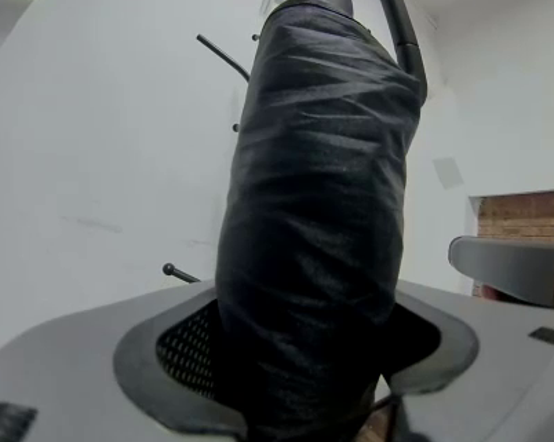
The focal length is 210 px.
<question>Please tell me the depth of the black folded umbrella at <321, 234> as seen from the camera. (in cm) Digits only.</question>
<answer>6.0</answer>
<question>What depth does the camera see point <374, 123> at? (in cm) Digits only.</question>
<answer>5.7</answer>
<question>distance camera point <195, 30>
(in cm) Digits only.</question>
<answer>56.6</answer>
